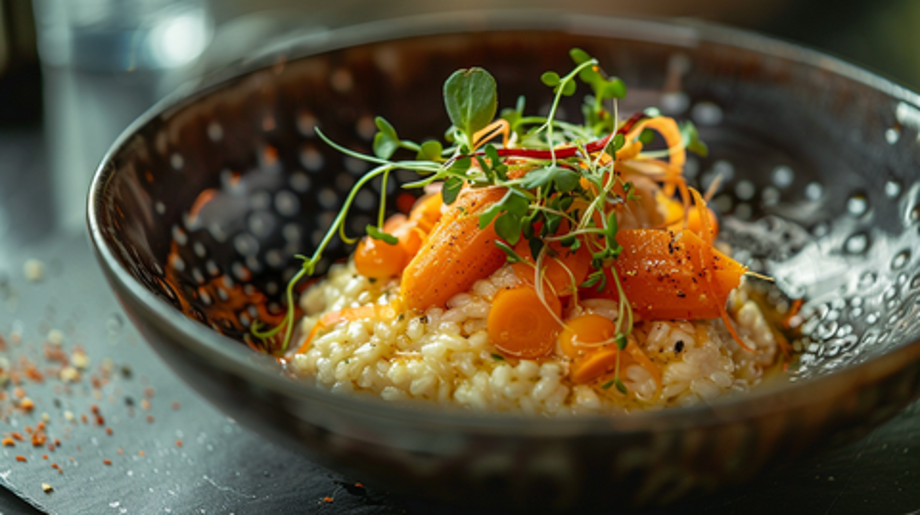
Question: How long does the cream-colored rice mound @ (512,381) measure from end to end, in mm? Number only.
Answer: 94

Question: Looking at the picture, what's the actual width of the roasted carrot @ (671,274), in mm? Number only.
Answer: 18

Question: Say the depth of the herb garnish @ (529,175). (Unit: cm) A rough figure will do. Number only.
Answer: 24

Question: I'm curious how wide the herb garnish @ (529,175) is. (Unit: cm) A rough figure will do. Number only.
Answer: 9

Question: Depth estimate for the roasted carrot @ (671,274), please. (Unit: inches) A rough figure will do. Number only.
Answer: 10

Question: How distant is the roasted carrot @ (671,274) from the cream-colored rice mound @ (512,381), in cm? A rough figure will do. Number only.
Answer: 4

